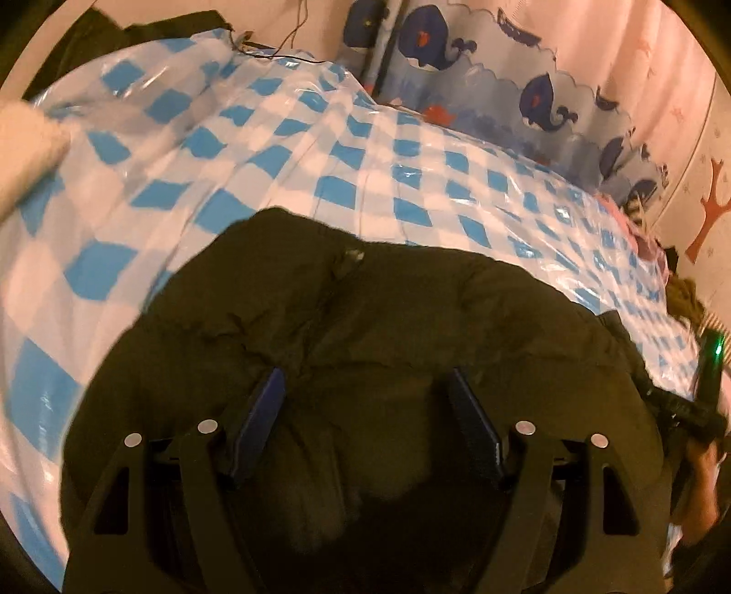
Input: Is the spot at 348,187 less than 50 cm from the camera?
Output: yes
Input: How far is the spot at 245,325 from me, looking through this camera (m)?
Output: 0.132 m
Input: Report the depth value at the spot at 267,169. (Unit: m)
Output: 0.290 m
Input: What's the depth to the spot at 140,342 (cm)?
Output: 11.4 cm
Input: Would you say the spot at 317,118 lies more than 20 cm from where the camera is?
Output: yes
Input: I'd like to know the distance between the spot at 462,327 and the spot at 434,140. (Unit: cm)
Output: 51.6 cm
